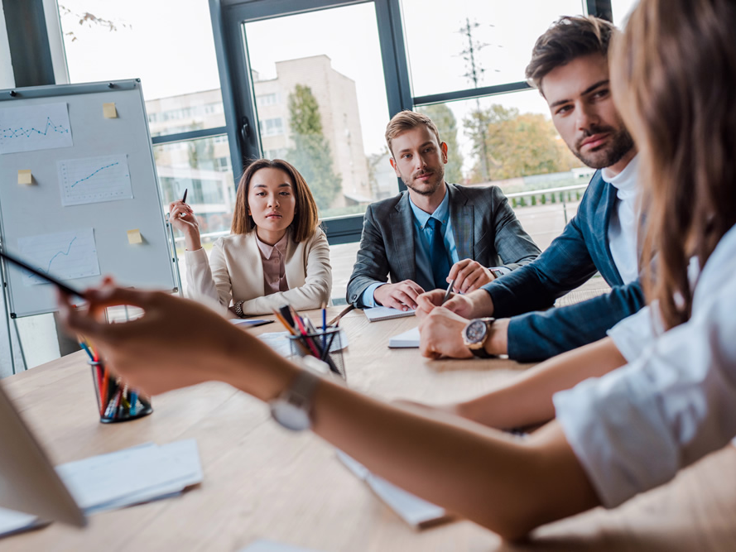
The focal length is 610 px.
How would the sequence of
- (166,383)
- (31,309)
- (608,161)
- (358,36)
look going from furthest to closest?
(358,36) > (31,309) > (608,161) > (166,383)

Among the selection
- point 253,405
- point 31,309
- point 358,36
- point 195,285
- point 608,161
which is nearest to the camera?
point 253,405

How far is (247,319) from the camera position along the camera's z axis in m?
2.12

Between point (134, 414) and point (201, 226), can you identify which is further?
point (201, 226)

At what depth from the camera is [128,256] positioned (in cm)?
313

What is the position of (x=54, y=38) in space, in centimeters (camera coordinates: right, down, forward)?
(-192, -146, 382)

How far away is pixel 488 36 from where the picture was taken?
351 cm

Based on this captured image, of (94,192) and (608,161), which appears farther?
(94,192)

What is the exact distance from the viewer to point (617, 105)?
2.22ft

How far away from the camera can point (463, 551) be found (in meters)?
0.51

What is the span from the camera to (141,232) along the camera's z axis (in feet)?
10.3

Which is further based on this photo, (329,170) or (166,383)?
(329,170)

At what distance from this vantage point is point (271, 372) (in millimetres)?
545

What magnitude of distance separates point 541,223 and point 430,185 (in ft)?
3.95

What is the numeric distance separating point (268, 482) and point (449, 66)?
3.28m

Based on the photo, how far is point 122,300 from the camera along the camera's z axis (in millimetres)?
542

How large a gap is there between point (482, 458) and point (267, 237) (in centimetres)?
249

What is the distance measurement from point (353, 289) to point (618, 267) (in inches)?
38.5

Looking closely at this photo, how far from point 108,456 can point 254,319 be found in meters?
1.24

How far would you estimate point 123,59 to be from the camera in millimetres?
3918

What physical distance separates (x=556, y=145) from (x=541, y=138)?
3.9 inches

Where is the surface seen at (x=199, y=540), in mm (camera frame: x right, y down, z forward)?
(-157, 248, 579)

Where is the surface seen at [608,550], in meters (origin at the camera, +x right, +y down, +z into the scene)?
(0.19, 0.22, 0.48)
